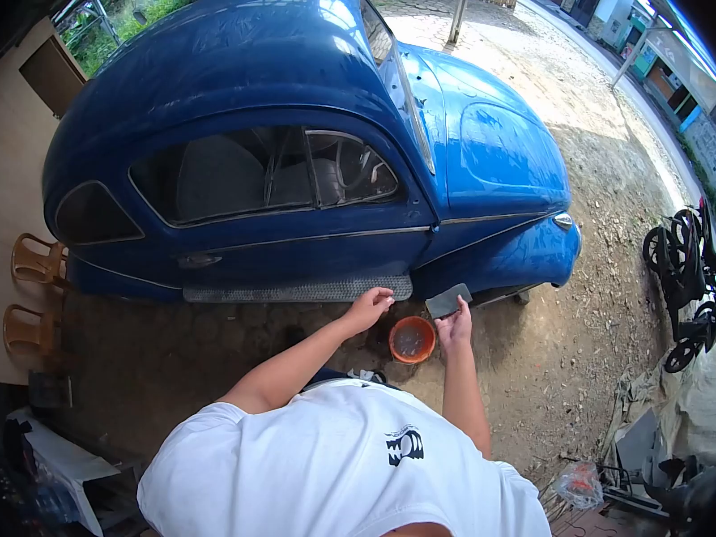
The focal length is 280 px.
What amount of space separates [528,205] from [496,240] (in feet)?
0.677

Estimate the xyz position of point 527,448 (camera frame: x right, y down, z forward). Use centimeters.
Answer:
(114.9, 118.5, 127.6)

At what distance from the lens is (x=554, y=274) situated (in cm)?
105.6

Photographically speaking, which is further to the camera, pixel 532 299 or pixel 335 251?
pixel 532 299

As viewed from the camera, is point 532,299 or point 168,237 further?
point 532,299

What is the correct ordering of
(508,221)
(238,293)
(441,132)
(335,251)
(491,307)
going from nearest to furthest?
(441,132), (508,221), (335,251), (238,293), (491,307)

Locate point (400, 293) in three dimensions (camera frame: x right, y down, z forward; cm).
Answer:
(22.0, 13.0, 141.4)

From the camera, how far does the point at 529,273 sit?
1.037 meters

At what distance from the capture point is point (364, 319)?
1.832 ft

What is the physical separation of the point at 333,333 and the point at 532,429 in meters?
1.735

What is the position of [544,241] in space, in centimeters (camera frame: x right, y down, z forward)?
(80.0, -12.2, 97.7)

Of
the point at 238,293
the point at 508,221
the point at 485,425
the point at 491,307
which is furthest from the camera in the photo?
the point at 491,307

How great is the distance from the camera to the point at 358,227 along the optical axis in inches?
32.64

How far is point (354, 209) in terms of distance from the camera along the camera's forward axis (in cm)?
79.4

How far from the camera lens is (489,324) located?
154.8 centimetres

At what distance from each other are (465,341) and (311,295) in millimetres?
980

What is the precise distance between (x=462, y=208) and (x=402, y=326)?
75.0 cm

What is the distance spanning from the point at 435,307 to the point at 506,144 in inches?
29.00

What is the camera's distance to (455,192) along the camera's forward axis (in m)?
0.821

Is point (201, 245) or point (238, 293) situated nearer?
point (201, 245)

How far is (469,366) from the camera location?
527 mm

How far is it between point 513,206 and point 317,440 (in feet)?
3.349

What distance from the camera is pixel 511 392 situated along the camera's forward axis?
4.632 feet
